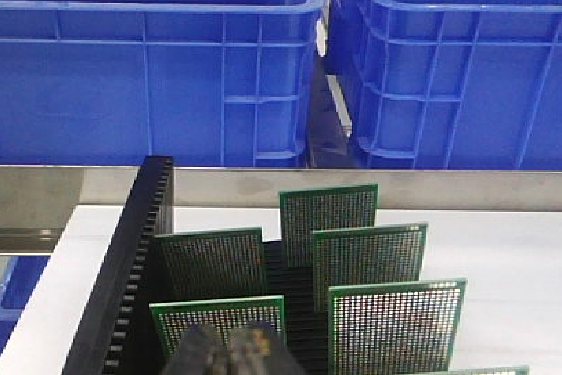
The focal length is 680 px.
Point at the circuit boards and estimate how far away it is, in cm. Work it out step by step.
Position in the image: (393, 330)
Opposite edges: (329, 335), (457, 326)
Apparent size = √((457 − 329)² + (335 − 326)²) = 128 px
True size ≈ 6.1 cm
Depth = focal length × true size ÷ apparent size = 680 × 6.1 ÷ 128 = 32.4 cm
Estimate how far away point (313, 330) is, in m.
0.40
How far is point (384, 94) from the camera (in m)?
0.58
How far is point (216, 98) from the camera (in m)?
0.57
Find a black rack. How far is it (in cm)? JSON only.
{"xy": [115, 314], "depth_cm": 29.0}
